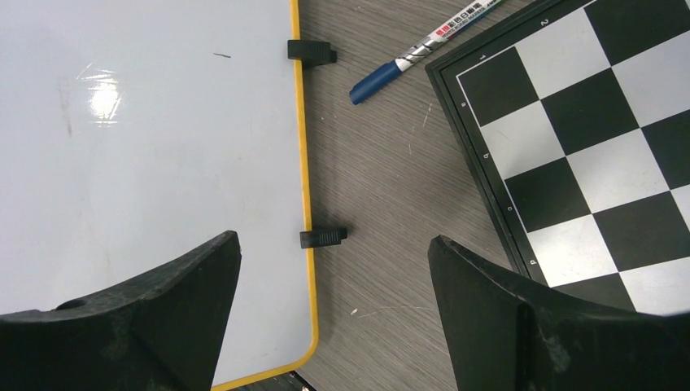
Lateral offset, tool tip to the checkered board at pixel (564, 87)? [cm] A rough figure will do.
About 13 cm to the right.

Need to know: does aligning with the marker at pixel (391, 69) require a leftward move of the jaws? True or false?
False

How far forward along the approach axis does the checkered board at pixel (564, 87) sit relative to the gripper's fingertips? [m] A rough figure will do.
0.09 m along the approach axis.

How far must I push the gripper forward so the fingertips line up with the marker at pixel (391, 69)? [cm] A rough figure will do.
15 cm from the fingertips.

